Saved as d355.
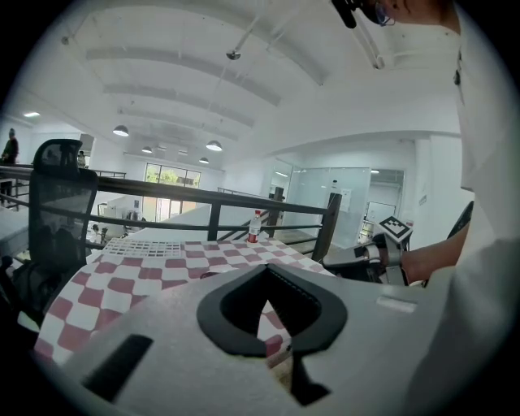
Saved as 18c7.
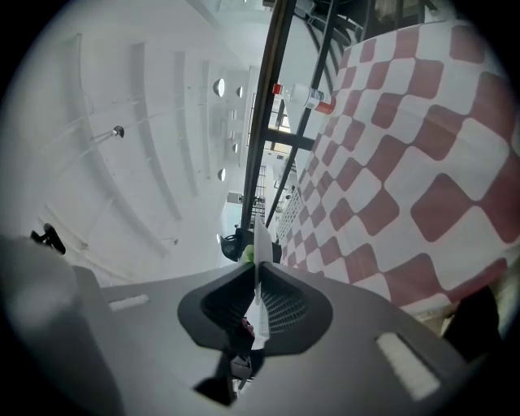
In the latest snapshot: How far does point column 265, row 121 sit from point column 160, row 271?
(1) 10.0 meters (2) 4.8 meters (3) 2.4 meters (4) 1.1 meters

(2)

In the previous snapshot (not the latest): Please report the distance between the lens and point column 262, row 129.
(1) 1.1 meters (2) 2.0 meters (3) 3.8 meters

(3)

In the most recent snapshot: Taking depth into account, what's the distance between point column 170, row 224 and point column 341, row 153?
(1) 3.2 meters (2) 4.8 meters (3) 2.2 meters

(2)

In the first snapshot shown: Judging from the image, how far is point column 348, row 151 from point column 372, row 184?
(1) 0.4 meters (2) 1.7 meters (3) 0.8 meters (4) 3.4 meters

(4)

